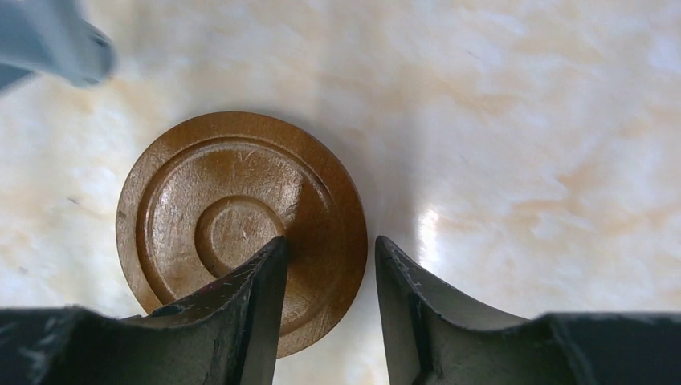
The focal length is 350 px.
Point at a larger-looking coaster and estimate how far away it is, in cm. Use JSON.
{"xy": [237, 182], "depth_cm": 14.7}
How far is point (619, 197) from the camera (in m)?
0.14
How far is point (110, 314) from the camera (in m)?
0.17
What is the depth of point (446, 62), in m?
0.14
